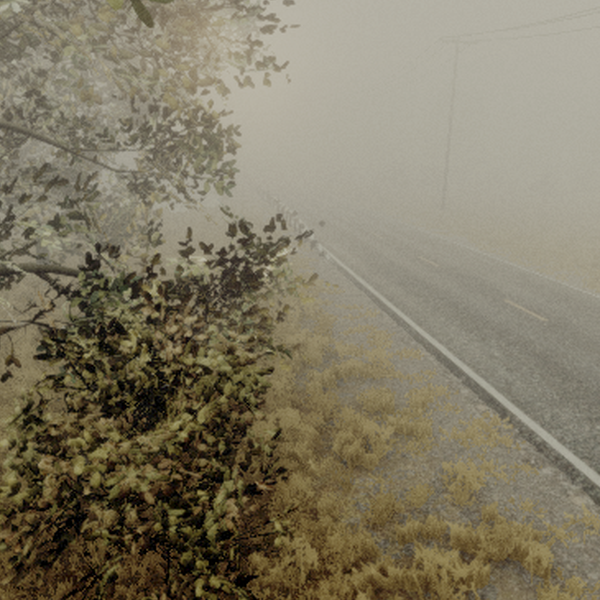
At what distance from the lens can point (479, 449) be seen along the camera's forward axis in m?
8.43

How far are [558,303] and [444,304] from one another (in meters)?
3.62

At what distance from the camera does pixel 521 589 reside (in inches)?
219

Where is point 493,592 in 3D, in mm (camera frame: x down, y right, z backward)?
(3326, 2209, -5555)

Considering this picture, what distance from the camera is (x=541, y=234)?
29.7 m

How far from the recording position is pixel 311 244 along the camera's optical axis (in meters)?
26.6

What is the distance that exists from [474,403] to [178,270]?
6181 mm

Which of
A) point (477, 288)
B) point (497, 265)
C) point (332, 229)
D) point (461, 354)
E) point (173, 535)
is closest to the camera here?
point (173, 535)

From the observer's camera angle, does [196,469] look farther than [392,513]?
No

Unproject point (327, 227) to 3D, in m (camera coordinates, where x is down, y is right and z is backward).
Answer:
(-4.31, 1.85, -32.50)

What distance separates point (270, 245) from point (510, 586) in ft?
18.9

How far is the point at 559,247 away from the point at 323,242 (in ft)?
38.4

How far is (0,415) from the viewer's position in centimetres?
979

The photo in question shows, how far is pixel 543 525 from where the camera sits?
6577 millimetres

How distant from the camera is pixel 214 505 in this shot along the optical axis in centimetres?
456

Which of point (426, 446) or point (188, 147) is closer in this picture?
point (426, 446)

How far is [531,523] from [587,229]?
100ft

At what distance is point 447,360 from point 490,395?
193cm

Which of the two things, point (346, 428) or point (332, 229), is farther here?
point (332, 229)

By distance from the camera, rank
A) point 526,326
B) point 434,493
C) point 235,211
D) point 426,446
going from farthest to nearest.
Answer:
point 235,211 → point 526,326 → point 426,446 → point 434,493

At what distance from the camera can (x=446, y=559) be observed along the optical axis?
526cm
